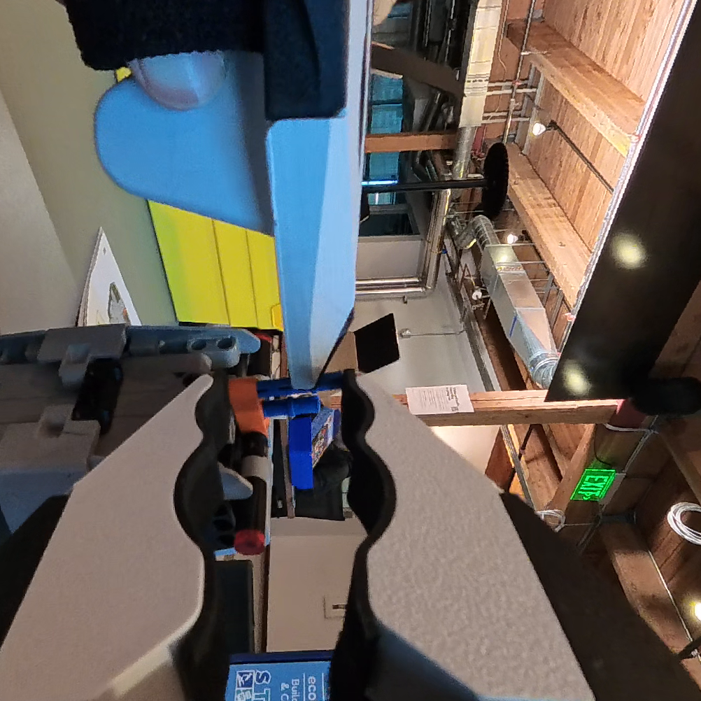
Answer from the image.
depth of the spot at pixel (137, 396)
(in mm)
151
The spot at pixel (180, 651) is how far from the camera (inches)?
2.5
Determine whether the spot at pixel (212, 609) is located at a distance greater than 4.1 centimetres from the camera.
Yes.
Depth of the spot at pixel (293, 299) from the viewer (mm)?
131
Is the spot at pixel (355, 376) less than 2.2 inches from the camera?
No.
